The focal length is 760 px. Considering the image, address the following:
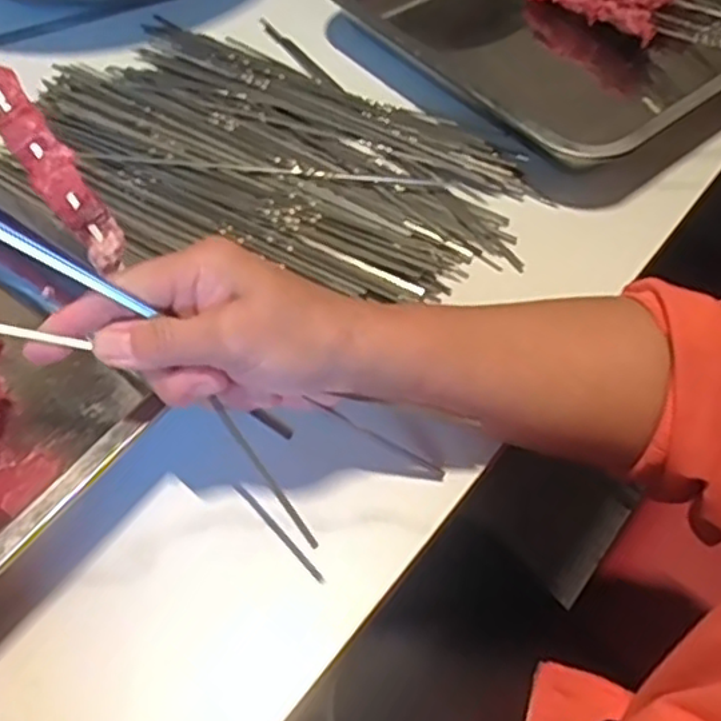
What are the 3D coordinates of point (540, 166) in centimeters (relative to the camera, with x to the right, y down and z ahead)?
(12.4, -13.5, 51.1)

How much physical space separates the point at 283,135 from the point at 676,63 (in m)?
0.38

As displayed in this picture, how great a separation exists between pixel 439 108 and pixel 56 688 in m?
0.43

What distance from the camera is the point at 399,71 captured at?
0.57 metres

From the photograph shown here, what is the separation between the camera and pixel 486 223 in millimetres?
478

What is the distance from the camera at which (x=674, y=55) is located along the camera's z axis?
0.64 m

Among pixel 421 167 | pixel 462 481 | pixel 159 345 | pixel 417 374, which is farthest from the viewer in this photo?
pixel 421 167

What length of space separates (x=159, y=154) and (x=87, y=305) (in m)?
0.21

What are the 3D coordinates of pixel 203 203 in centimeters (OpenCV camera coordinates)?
(-9.8, -9.9, 46.6)

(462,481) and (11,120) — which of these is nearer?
(11,120)

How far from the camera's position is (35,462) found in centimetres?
37.3

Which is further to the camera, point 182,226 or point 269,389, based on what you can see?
point 182,226

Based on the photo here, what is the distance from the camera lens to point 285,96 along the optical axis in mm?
536

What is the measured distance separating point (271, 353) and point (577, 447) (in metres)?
0.16

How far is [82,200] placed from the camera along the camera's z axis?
12.81 inches

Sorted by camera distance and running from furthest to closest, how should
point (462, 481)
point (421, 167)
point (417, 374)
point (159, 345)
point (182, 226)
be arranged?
point (421, 167)
point (182, 226)
point (462, 481)
point (417, 374)
point (159, 345)

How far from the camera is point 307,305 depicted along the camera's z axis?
1.025 ft

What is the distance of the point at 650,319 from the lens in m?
0.36

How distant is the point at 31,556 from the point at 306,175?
0.888 feet

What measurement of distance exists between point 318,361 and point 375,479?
9.2cm

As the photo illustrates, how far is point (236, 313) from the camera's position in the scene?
29.9cm

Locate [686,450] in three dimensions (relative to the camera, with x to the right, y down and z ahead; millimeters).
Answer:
(149, 40, 351)
